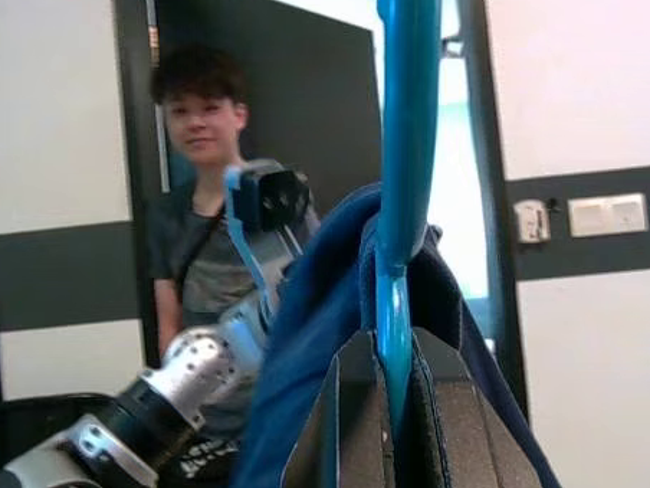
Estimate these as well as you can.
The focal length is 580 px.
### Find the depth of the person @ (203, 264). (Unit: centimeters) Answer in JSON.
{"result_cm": 119.2}

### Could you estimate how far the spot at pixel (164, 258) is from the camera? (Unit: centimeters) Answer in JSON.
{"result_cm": 122.5}

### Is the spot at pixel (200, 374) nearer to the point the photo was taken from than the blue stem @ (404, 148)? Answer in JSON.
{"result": false}

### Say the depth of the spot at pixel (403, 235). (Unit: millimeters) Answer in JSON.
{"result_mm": 92}

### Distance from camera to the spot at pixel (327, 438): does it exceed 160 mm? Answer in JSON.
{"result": false}

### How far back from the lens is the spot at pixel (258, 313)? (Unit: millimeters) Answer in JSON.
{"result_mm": 444}

